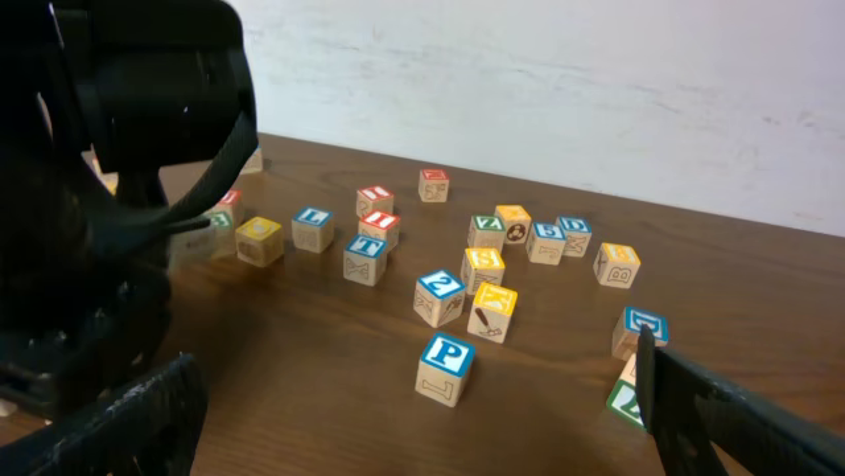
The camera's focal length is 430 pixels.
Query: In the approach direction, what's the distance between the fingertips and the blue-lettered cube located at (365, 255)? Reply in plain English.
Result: Only counting the approach direction, the blue-lettered cube located at (365, 255) is forward of the fingertip plane by 0.249 m.
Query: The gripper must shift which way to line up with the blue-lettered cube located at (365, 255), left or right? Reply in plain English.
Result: In this image, the blue-lettered cube located at (365, 255) sits on the gripper's left.
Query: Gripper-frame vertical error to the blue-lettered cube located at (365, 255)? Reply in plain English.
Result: The gripper's vertical error to the blue-lettered cube located at (365, 255), expressed in its own frame, is 0.093 m down.
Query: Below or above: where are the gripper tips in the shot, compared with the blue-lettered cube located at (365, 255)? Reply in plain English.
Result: The gripper tips appear below the blue-lettered cube located at (365, 255) in the shot.
